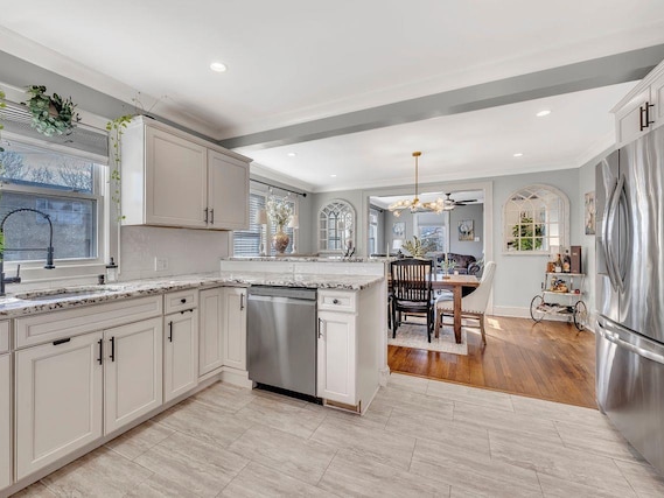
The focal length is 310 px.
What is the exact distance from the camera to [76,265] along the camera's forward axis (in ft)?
7.34

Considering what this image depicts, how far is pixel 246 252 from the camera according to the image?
192 inches

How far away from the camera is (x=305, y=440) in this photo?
1.97m

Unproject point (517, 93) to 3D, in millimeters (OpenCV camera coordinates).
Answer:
(1367, -1150, 2347)

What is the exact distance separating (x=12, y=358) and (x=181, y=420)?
3.67 feet

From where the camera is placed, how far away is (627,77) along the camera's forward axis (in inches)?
84.2

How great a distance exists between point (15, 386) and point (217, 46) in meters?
2.31

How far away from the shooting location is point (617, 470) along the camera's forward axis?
1.78 metres

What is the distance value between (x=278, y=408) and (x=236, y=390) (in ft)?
1.64

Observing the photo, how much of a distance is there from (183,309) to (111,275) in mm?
725

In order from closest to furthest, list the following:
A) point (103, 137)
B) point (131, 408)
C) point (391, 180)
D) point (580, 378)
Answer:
point (131, 408)
point (103, 137)
point (580, 378)
point (391, 180)

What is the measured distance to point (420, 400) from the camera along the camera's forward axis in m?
2.52

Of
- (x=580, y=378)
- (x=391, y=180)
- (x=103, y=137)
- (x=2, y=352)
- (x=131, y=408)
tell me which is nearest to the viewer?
(x=2, y=352)

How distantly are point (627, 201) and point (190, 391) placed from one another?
333 cm

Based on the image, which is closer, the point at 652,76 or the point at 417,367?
the point at 652,76

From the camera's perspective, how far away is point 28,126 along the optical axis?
1991 mm

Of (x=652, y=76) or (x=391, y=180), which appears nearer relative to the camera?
(x=652, y=76)

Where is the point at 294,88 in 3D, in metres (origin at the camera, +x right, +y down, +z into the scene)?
(-0.34, -1.41, 2.66)

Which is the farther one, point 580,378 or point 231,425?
point 580,378

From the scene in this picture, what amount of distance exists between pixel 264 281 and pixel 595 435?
2502 mm

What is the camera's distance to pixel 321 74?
8.07ft

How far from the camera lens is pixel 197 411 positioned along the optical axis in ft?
7.44

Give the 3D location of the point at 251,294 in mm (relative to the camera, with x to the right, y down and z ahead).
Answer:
(-683, 383, 2539)
